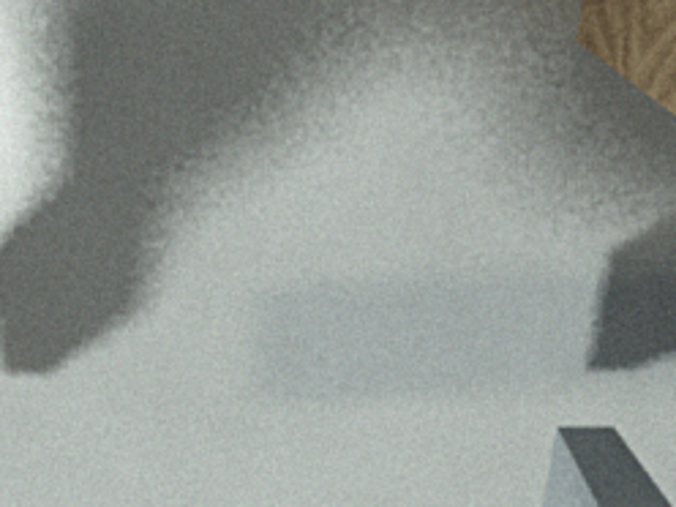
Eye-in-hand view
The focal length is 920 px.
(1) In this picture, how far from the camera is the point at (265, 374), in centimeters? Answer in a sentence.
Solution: I'd estimate 11.2 cm.
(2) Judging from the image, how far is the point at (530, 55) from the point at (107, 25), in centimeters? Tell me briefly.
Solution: 4.3 cm or so.
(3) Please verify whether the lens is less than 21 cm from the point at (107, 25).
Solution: Yes
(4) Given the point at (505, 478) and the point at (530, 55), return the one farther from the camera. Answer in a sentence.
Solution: I'd go with the point at (505, 478).
